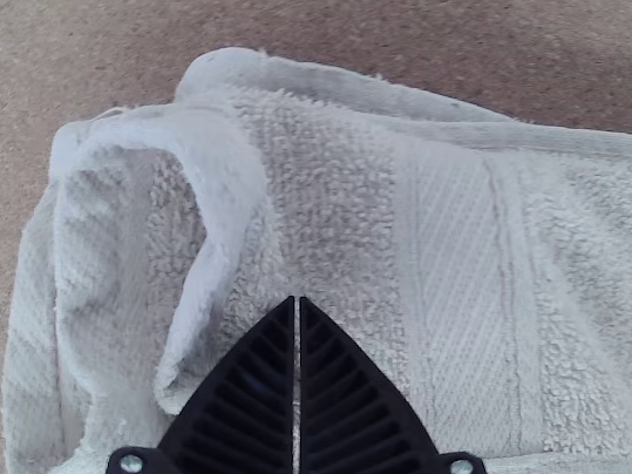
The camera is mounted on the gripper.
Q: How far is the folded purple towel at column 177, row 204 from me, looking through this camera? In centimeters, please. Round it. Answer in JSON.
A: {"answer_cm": null}
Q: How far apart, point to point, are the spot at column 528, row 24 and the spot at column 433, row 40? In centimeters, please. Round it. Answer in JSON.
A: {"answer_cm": 3}
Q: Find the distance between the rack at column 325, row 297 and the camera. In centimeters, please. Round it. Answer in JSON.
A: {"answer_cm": null}
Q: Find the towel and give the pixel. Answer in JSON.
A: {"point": [462, 280]}
